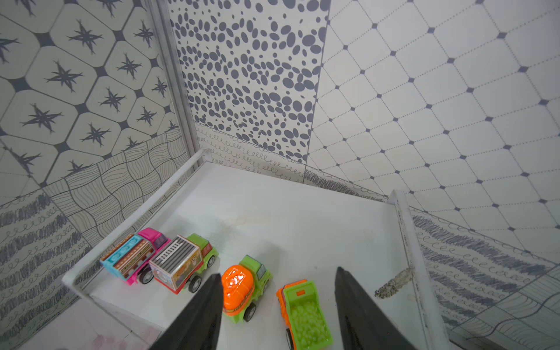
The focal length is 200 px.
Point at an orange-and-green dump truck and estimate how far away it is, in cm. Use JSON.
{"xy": [303, 311], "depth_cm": 14.5}
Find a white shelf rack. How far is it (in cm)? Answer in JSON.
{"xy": [288, 218], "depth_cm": 24.1}
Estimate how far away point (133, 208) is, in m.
0.56
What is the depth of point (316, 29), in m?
0.31
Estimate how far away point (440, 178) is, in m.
0.32
